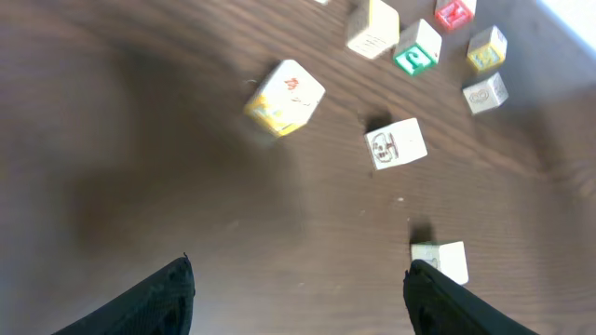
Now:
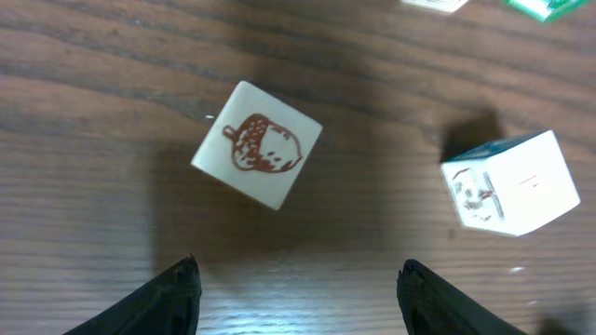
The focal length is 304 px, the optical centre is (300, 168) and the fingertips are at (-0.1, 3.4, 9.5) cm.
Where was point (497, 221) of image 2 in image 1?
[394, 160]
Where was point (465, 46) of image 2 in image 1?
[376, 77]
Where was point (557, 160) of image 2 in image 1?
[417, 130]
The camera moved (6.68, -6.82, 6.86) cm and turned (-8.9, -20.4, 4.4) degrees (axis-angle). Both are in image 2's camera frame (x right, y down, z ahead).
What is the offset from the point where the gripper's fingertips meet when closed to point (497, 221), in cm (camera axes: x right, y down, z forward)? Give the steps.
Same point in image 1: (394, 160)
Lens distortion: small
Corrected for the turn = (394, 160) rotated by (8.9, 20.4, -4.4) degrees = (535, 91)
Parallax in y = 91 - 221 = -130 px
Pixels from centre = 91 - 168 = -77 px
Depth = (focal length × move down - pixels from centre × move ahead) / parallax = (304 × (-6.82) - (-77) × 6.86) / (-130) = (-2073.28 - (-528.22)) / (-130) = -1545.06 / (-130) = 11.9 cm
Right of the camera ≈ 7.9 cm
Down from the camera ≈ 2.1 cm
Offset = (right, down, depth) - fingertips = (7.9, 2.1, 11.9) - (-0.1, 3.4, 9.5) = (8.0, -1.3, 2.4) cm
Between the fingers? no
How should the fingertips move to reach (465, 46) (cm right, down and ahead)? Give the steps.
Same point in image 1: (376, 77)
Lens distortion: small
Corrected for the turn = (376, 77) rotated by (8.9, 20.4, -4.4) degrees = (508, -12)
Parallax in y = -12 - 46 = -58 px
Pixels from centre = -12 - 168 = -180 px
Depth = (focal length × move down - pixels from centre × move ahead) / parallax = (304 × (-6.82) - (-180) × 6.86) / (-58) = (-2073.28 - (-1234.8)) / (-58) = -838.48 / (-58) = 14.5 cm
Right of the camera ≈ 8.0 cm
Down from the camera ≈ -5.9 cm
Offset = (right, down, depth) - fingertips = (8.0, -5.9, 14.5) - (-0.1, 3.4, 9.5) = (8.1, -9.3, 5.0) cm
Between the fingers? no
